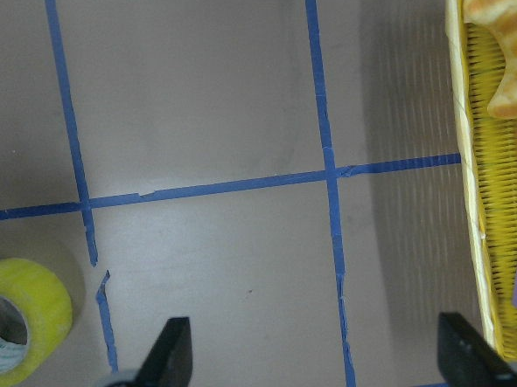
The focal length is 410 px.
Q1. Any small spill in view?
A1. No

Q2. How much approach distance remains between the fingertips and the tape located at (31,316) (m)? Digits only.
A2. 0.190

